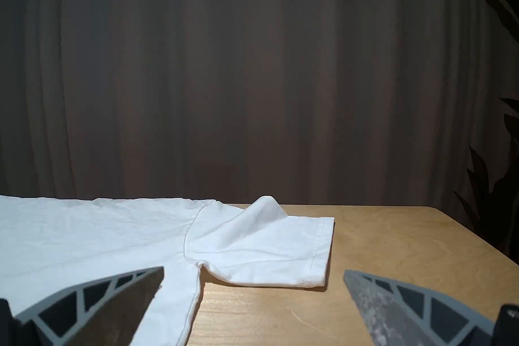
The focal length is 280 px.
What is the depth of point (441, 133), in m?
0.938
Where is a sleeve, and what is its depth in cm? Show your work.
Position in the image: (259, 245)
Edges: (187, 232), (329, 250)
Span in the image = √((329 - 187)² + (250 - 232)²) = 143 px
Real span ≈ 17.5 cm
Distance = focal length × real span / span in the image = 280 × 17.5 / 143 = 34.3 cm
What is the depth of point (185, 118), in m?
0.986
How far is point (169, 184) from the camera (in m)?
1.056
